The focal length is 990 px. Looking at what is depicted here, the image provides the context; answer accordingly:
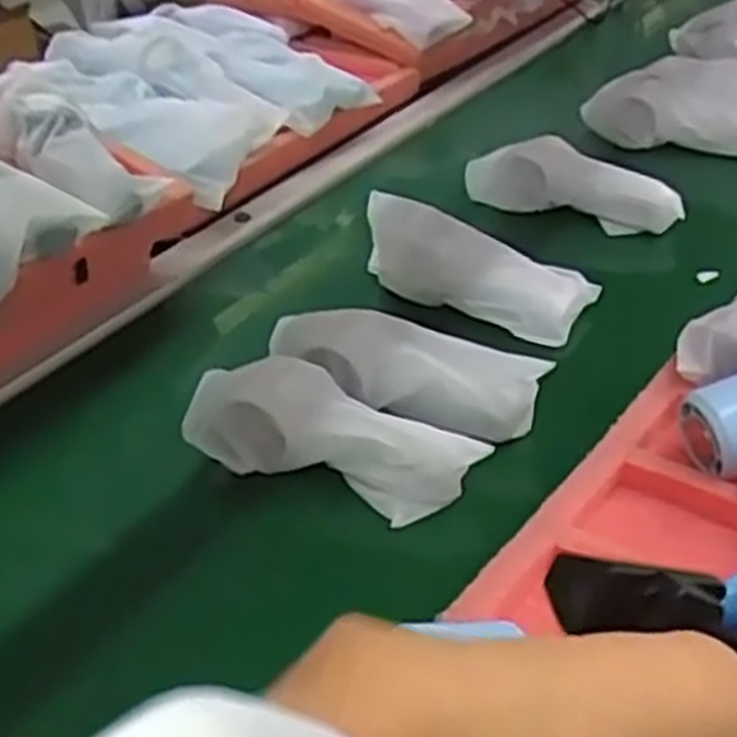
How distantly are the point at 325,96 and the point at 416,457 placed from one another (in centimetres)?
51.6

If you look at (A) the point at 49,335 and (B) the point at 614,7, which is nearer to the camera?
(A) the point at 49,335

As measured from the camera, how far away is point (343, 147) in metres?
1.027

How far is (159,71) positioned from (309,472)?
513 mm

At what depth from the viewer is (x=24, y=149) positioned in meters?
0.777

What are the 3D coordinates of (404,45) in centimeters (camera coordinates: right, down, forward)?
(4.1, -36.2, 113.0)

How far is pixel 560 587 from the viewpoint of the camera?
0.362 meters

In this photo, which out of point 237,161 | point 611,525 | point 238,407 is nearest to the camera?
point 611,525

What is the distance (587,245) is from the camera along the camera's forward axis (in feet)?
2.975

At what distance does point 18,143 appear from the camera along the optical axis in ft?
2.568

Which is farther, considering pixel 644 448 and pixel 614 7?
pixel 614 7

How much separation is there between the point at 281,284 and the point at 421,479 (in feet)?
1.375

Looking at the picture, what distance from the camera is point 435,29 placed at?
3.554 feet

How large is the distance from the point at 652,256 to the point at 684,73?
0.863 feet

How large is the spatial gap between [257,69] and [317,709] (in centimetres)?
87.3

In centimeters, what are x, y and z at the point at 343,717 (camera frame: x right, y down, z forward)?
(-0.6, 8.5, 23.6)

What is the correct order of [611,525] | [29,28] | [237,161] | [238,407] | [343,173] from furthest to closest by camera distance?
[29,28] > [343,173] > [237,161] > [238,407] > [611,525]

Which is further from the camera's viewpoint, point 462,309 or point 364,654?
point 462,309

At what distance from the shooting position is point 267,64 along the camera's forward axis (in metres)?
1.033

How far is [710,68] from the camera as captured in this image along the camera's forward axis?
104.0 centimetres

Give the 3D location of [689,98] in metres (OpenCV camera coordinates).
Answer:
(0.323, -0.271, 1.000)

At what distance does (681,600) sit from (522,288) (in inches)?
17.12

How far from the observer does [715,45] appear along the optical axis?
1.129 metres
